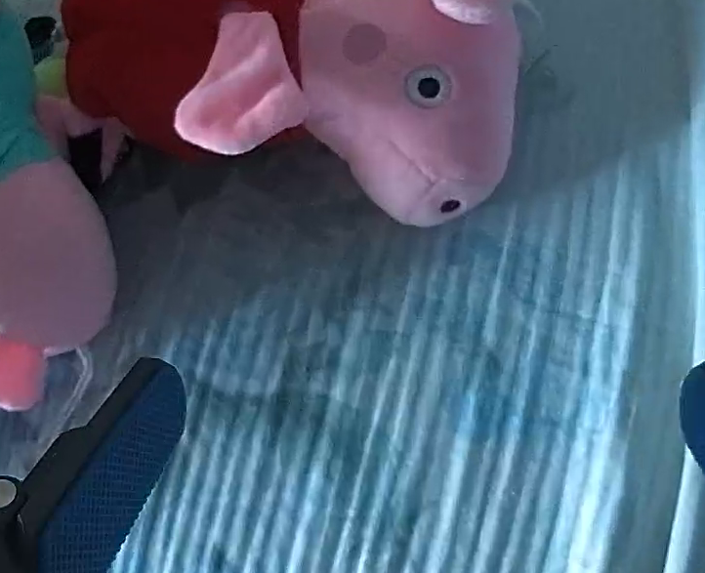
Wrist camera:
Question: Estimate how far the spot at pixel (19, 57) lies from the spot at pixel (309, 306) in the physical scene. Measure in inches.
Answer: About 6.0in

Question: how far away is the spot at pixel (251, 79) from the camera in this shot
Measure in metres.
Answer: About 0.180m

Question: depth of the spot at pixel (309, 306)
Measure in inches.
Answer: About 9.4in

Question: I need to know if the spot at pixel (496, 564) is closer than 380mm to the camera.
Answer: Yes

